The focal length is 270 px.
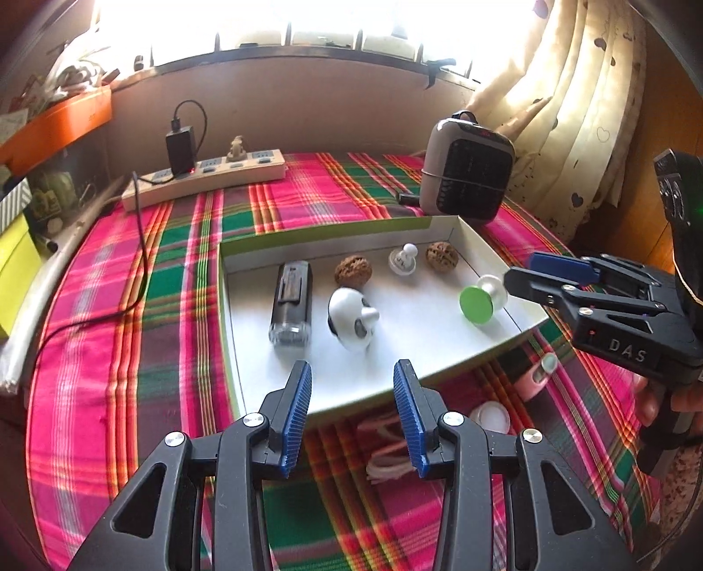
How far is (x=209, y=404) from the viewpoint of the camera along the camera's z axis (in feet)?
0.476

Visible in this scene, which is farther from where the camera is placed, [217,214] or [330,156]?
[330,156]

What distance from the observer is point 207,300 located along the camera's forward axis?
19.9 cm

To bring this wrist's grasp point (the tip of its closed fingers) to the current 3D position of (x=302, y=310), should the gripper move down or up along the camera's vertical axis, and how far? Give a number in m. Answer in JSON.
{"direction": "up", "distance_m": 0.027}

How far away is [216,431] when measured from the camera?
0.135m

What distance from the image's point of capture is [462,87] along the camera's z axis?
17.75 inches

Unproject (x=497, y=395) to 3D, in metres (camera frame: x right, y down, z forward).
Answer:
(0.110, 0.073, 0.174)

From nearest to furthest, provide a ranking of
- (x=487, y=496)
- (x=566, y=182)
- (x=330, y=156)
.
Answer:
(x=487, y=496) → (x=330, y=156) → (x=566, y=182)

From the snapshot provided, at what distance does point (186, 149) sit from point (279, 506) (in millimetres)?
412

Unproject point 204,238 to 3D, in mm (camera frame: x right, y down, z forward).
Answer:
(-155, -64, 251)

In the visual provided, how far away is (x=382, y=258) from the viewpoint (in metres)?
0.254

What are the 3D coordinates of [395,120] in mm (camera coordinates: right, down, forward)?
(96, -389, 493)

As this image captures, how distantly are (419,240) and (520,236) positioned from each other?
205 millimetres

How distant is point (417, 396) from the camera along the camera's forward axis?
0.294 feet

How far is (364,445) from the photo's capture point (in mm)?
143

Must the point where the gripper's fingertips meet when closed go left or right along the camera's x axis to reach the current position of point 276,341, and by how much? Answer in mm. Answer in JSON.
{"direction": "left", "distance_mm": 50}

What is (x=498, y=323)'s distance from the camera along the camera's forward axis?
220mm

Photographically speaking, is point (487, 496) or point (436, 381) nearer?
point (487, 496)

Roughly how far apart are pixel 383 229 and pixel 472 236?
0.312 ft

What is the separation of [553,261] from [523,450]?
158mm

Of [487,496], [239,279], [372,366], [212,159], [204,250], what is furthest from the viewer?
[212,159]

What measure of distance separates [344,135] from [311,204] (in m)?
0.296

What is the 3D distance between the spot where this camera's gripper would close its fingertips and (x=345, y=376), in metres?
0.044

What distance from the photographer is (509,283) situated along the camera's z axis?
0.155m

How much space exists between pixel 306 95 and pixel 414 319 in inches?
18.95

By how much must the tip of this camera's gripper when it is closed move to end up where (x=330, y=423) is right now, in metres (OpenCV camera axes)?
(-0.012, 0.039, 0.016)

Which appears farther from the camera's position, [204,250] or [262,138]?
[262,138]
